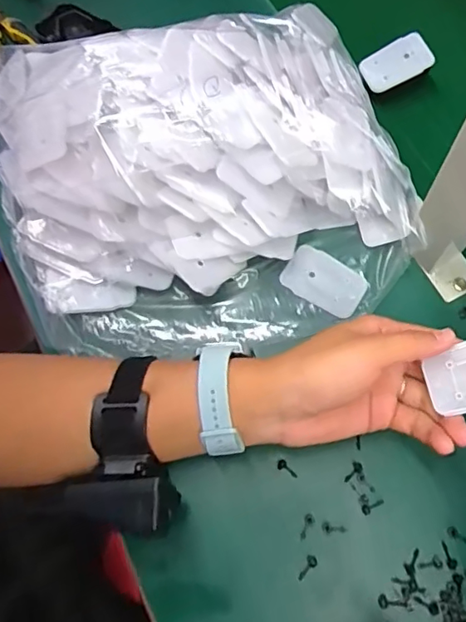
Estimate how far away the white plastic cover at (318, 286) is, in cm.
46.3
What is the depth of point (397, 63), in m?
0.533
